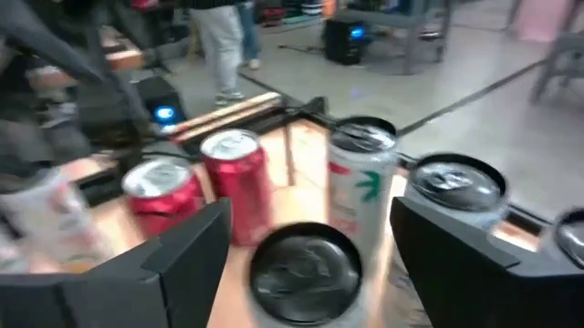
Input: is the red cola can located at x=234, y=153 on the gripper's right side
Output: no
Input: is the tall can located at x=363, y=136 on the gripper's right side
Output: yes
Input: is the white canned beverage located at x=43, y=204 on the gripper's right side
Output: no
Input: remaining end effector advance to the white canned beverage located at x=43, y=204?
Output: 16.3 centimetres in the pointing direction.
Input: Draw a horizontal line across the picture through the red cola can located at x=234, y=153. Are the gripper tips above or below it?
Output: In the picture, the gripper tips are below the red cola can located at x=234, y=153.
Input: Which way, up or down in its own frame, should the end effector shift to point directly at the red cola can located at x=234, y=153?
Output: The gripper should go down.
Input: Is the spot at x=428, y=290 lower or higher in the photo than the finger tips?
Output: The spot at x=428, y=290 is lower in the photo.
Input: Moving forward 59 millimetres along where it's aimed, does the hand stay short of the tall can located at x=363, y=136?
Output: yes
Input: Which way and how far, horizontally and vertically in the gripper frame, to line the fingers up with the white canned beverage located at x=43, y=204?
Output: It's 25.9 centimetres left and 8.8 centimetres down.
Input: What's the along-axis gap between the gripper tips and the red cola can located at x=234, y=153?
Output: It's 16.7 centimetres.
